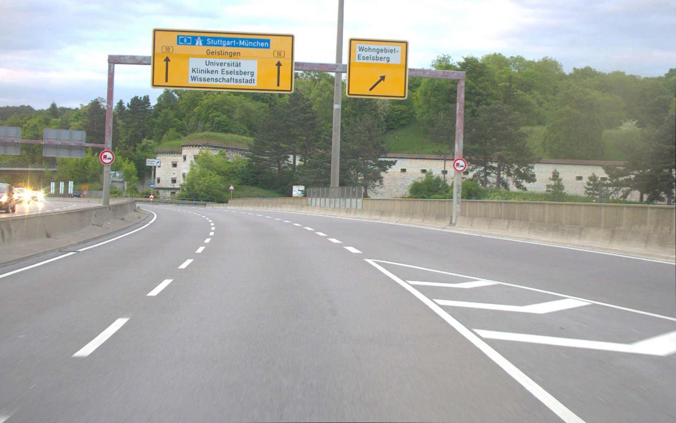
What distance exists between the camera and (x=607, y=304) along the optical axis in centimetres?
1628

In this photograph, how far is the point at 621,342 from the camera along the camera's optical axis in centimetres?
1217

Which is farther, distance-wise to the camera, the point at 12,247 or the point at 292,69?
the point at 292,69

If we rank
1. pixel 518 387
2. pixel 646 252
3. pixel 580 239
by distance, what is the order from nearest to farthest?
pixel 518 387 → pixel 646 252 → pixel 580 239

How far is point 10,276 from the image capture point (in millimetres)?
19677

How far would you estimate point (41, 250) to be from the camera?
25793mm

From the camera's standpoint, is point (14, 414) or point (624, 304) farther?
point (624, 304)

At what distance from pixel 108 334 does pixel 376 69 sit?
37866 mm

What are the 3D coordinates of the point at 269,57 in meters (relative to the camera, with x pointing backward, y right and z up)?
(-49.05, -2.68, 6.03)

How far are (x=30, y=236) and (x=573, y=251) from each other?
43.2ft

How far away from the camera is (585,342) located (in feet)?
39.6

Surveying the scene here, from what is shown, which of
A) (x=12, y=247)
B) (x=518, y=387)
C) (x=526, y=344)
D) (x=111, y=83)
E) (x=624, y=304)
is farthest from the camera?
(x=111, y=83)

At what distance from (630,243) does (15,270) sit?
1681 centimetres

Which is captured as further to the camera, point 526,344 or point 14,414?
point 526,344

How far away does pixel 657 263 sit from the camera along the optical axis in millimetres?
25369

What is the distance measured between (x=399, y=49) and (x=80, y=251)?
2512 cm

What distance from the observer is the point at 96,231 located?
1390 inches

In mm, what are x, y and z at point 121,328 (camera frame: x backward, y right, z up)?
(-12970, -2303, -1297)

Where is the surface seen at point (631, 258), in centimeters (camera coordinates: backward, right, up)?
(-2679, 658, -114)

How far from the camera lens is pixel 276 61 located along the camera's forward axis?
161ft

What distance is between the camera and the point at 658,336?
41.6 feet

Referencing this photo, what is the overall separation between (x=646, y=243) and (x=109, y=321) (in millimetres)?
19954

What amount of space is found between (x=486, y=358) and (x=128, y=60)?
3987 cm
